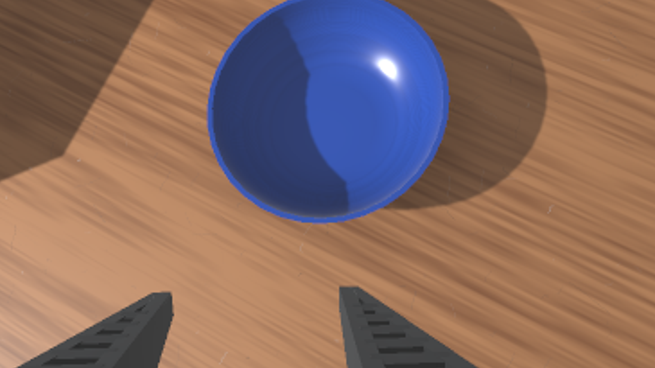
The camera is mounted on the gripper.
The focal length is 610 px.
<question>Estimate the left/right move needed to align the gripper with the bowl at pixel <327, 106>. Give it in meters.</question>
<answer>Something like 0.030 m to the right.</answer>
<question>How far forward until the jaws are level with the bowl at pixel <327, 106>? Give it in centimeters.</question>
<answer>The bowl at pixel <327, 106>: 25.2 cm.</answer>
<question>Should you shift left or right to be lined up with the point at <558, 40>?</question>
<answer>Going by the photo, right.</answer>
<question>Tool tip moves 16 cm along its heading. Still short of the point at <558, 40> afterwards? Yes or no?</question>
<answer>yes</answer>
